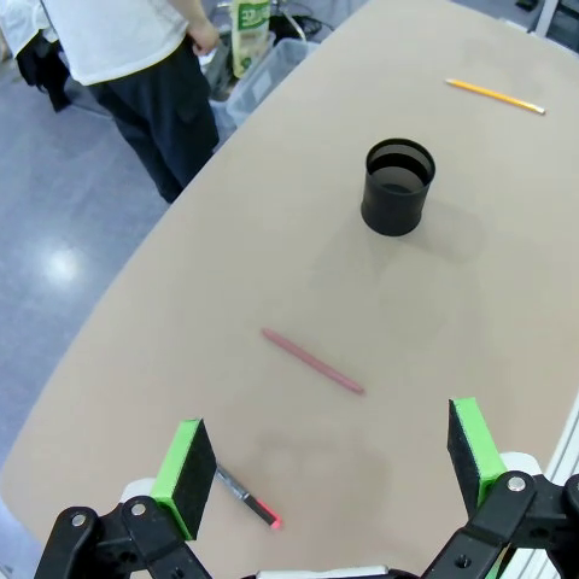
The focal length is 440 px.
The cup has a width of 72 mm.
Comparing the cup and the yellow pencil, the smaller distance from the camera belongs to the cup.
